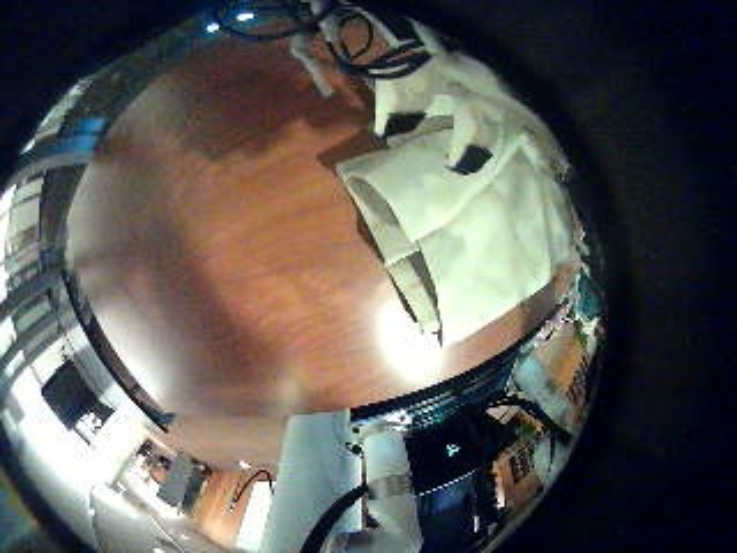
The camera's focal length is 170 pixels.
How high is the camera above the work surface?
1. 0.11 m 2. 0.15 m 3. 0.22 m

2.

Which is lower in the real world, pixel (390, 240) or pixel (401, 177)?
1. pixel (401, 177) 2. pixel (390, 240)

2.

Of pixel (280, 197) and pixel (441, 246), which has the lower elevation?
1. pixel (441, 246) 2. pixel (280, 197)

2.

